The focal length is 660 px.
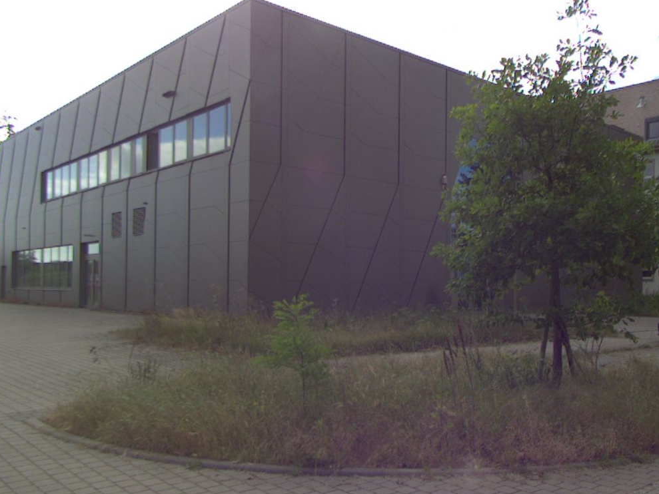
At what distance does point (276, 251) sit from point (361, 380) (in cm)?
1426

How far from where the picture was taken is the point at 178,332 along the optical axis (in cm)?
1529

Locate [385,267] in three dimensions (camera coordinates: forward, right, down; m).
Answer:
(24.47, 2.09, 0.74)

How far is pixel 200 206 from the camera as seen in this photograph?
2332 cm

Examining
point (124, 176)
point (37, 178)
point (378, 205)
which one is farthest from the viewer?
point (37, 178)

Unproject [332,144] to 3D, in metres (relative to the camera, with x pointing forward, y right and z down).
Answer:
(23.13, 0.12, -3.39)

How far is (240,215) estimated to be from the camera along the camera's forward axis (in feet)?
69.7

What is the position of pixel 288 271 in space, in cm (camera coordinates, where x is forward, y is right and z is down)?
(2164, -132, 77)

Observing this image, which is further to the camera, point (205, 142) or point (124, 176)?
point (124, 176)

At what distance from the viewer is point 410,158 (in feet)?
83.5

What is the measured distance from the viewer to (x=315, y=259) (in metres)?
22.4

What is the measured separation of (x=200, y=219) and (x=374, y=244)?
6206 millimetres

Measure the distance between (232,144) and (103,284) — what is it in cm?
1166

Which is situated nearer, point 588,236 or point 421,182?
point 588,236

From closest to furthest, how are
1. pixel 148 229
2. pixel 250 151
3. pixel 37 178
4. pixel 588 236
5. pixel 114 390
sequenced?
pixel 114 390, pixel 588 236, pixel 250 151, pixel 148 229, pixel 37 178

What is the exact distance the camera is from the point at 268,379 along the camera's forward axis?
7623 millimetres

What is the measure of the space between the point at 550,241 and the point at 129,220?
22415 mm

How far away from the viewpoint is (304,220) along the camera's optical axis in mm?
22186

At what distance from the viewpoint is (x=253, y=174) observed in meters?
21.0

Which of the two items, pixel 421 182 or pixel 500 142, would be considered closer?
pixel 500 142

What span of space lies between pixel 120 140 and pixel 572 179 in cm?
2385

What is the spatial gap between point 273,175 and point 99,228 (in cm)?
1210

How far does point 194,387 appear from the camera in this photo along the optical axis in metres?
6.93
